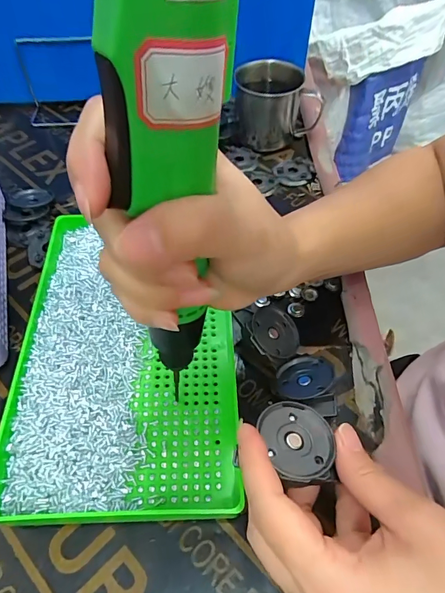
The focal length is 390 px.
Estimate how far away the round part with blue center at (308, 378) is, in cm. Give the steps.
Opposite edges: (276, 378), (334, 378)
Real size ≈ 4.1 cm
Apparent size = 334 - 276 = 58 px
Depth = focal length · real size / apparent size = 390 · 4.1 / 58 = 27.6 cm
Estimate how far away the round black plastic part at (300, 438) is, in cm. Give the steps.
Opposite edges: (295, 402), (295, 484)
Real size ≈ 4.4 cm
Apparent size = 484 - 402 = 82 px
Depth = focal length · real size / apparent size = 390 · 4.4 / 82 = 20.9 cm
